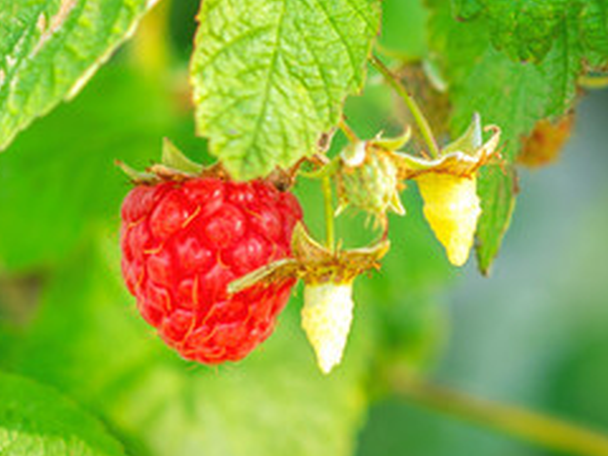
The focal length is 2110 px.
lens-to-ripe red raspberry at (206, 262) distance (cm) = 23.0
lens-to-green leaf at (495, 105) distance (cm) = 23.1
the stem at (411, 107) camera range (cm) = 22.6
